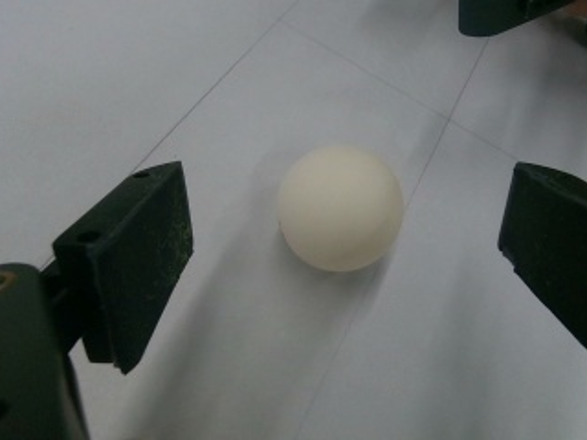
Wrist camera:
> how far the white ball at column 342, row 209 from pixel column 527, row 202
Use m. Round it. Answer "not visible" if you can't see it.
I'd say 0.05 m.
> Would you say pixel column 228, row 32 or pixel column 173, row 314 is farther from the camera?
The more distant is pixel column 228, row 32.
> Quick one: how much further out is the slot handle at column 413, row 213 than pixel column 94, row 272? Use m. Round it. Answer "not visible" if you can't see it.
not visible
